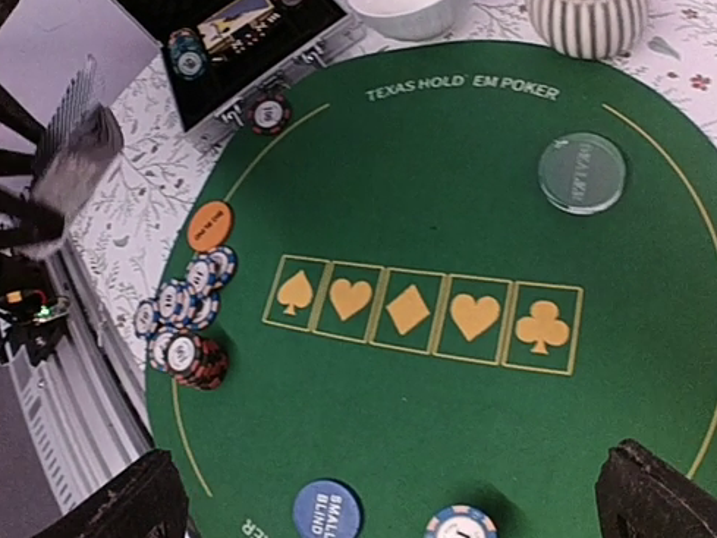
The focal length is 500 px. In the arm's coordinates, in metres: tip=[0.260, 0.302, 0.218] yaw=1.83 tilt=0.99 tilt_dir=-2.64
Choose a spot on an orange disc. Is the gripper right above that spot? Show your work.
Orange disc: at (211, 223)
Where the gripper would land: (517, 470)
Gap right in the picture ~ -0.239 m
Gap up in the picture ~ 0.211 m
Picture right, in the arm's axes = (cos(yaw), sin(yaw)) = (cos(1.83), sin(1.83)) = (-0.256, 0.967)
Picture up, in the arm's axes = (-sin(yaw), cos(yaw)) = (-0.967, -0.256)
Move = gap right * picture right + gap up * picture up = -0.239 * (-0.256, 0.967) + 0.211 * (-0.967, -0.256) = (-0.143, -0.285) m
Goal = tip + move = (0.260, 0.302) + (-0.143, -0.285) = (0.117, 0.017) m
Distance to move = sqrt((-0.143)**2 + (-0.285)**2) = 0.319 m
Lined up (within 0.02 m)? 0.319 >= 0.02, so no
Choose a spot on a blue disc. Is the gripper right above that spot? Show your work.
Blue disc: at (329, 516)
Where the gripper would land: (517, 470)
Gap right in the picture ~ -0.119 m
Gap up in the picture ~ -0.025 m
Picture right, in the arm's axes = (cos(yaw), sin(yaw)) = (cos(1.83), sin(1.83)) = (-0.256, 0.967)
Picture up, in the arm's axes = (-sin(yaw), cos(yaw)) = (-0.967, -0.256)
Move = gap right * picture right + gap up * picture up = -0.119 * (-0.256, 0.967) + (-0.025) * (-0.967, -0.256) = (0.055, -0.109) m
Goal = tip + move = (0.260, 0.302) + (0.055, -0.109) = (0.315, 0.193) m
Distance to move = sqrt(0.055**2 + (-0.109)**2) = 0.122 m
Lined up (within 0.02 m)? 0.122 >= 0.02, so no
